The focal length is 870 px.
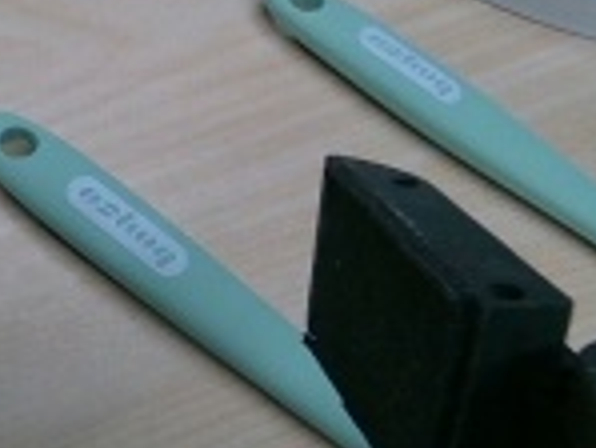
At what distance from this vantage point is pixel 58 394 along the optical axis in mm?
135

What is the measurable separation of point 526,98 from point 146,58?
90mm

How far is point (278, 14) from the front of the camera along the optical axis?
19.1 cm

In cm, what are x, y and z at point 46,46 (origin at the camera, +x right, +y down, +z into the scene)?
(-5.0, -3.6, 16.8)

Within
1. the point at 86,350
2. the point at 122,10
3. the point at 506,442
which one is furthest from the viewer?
the point at 122,10

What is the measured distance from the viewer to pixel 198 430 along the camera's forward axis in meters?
0.143

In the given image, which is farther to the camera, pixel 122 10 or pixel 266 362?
pixel 122 10

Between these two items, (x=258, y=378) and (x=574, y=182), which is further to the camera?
(x=574, y=182)

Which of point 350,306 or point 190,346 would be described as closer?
point 350,306

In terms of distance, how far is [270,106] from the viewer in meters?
0.184

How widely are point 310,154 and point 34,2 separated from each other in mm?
65

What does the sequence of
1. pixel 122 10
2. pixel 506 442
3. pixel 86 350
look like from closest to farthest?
1. pixel 506 442
2. pixel 86 350
3. pixel 122 10

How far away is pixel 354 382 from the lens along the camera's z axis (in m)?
0.102

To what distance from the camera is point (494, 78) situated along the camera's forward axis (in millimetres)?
214

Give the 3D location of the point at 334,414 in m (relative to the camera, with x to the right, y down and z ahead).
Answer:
(0.005, 0.031, 0.148)

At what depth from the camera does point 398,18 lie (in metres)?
0.213

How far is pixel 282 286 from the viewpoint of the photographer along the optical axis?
6.43 inches

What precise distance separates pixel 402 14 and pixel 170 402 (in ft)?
0.374

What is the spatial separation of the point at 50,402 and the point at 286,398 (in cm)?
3.9

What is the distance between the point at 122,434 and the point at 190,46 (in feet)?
0.280

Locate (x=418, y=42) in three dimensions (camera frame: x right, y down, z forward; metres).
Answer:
(0.026, -0.042, 0.211)

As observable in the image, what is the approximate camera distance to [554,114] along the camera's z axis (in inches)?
8.50
